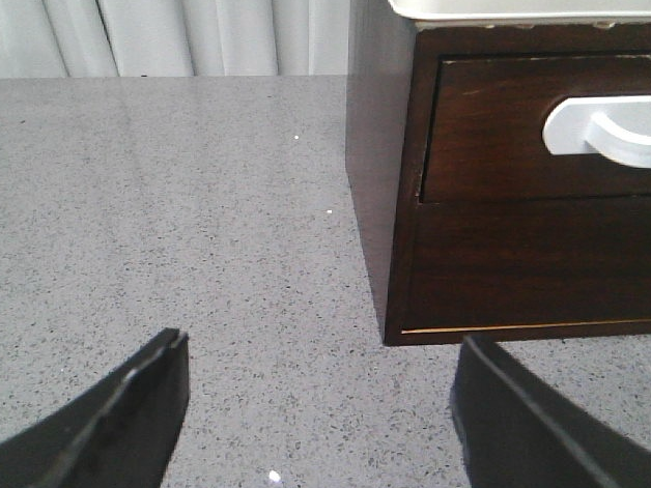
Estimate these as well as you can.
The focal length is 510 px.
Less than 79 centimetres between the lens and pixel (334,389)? Yes
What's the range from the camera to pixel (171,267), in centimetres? 41 centimetres
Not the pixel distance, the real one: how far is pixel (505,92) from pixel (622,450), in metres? 0.20 metres
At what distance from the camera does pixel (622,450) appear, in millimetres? 73 millimetres
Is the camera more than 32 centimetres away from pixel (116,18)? Yes
